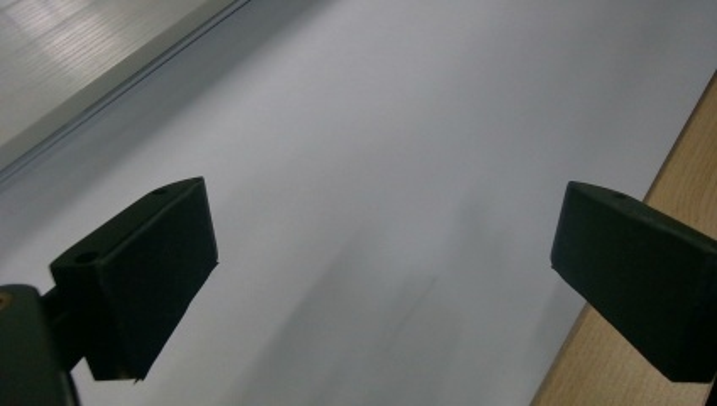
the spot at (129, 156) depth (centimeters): 17.9
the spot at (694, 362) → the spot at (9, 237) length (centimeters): 23.4
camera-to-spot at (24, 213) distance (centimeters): 16.8
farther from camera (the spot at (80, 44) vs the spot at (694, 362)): spot at (80, 44)
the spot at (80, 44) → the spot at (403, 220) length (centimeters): 20.8
